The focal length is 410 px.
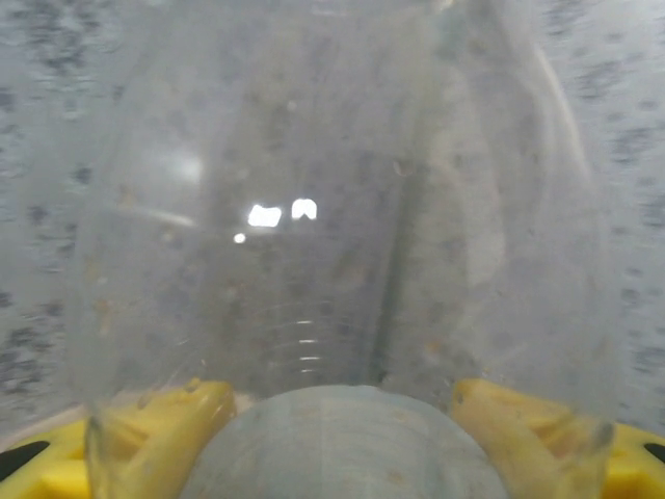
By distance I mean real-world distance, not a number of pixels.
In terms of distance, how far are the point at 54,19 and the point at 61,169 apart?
7.9 cm

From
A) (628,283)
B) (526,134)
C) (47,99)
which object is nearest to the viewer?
(47,99)

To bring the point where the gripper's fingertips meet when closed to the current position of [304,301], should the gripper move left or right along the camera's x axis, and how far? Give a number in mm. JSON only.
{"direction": "left", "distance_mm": 23}

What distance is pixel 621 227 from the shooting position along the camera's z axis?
0.472 meters

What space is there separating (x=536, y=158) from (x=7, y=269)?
37.1 centimetres

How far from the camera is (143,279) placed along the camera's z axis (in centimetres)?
24.5

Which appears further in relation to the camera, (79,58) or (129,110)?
(129,110)

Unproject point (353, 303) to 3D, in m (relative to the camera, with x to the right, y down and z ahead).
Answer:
(0.011, 0.036, 0.278)

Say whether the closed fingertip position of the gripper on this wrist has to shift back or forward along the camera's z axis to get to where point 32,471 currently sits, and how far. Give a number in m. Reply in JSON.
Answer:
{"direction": "back", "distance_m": 0.037}

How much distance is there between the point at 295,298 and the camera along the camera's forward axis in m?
0.265

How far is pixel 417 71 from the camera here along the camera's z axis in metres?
0.310

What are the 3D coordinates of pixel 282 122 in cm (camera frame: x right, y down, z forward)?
(-3.8, -8.8, 28.1)

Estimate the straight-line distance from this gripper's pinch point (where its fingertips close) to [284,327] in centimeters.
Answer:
17.2

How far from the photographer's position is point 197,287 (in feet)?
0.817

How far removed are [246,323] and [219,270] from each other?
3.7 centimetres

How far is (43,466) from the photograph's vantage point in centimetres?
5.7

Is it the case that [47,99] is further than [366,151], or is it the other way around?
[366,151]

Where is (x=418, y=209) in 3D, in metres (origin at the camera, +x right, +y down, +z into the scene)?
(0.059, -0.030, 0.297)

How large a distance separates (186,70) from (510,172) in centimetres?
24.8

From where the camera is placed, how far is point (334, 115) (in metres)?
0.290

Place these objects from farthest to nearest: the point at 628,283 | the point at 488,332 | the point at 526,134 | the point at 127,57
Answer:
1. the point at 628,283
2. the point at 526,134
3. the point at 488,332
4. the point at 127,57

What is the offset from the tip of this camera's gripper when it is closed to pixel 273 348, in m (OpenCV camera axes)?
(-0.041, 0.027, 0.163)

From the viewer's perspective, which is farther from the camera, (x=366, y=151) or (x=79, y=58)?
(x=366, y=151)

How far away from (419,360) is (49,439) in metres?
0.238

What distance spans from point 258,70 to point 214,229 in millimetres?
117

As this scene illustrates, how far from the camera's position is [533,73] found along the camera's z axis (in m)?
0.328

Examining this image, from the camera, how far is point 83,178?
0.247m
